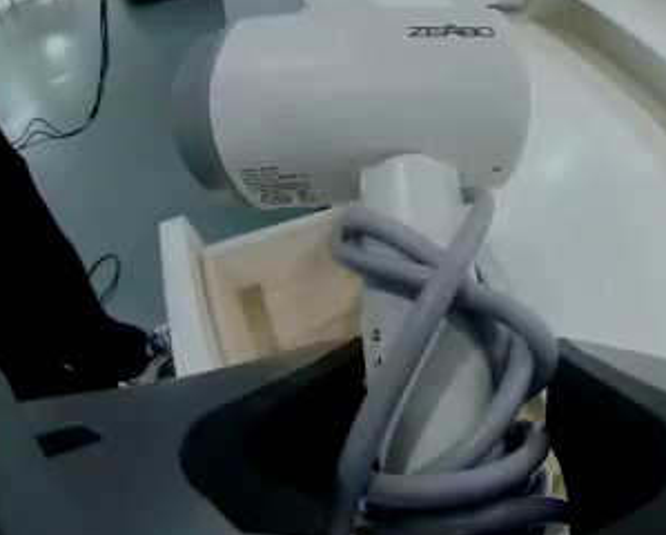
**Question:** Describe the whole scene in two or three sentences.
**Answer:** A white and grey hair dryer with its grey cord wrapped around the handle is held up close to the camera, above a dark gripper. Behind it are a pale open drawer and a white surface. Someone in dark clothing stands at the left, and black cables lie on the greyish floor.

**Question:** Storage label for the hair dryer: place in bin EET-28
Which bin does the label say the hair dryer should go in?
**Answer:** The label says the hair dryer should go in bin EET-28.

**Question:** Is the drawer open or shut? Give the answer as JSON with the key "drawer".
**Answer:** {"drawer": "open"}

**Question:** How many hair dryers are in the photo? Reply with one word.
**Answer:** One

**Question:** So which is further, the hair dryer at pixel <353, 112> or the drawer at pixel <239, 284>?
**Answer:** the drawer

